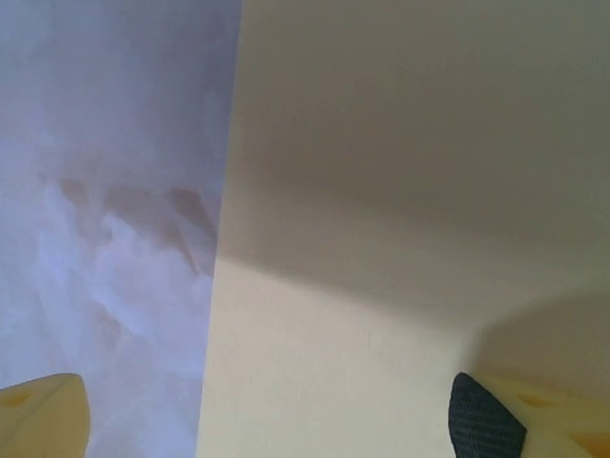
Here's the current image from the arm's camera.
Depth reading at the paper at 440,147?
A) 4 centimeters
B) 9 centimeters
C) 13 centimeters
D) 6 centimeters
B) 9 centimeters
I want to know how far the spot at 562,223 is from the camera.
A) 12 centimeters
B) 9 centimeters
B) 9 centimeters
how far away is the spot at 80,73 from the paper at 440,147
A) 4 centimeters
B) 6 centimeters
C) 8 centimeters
C) 8 centimeters
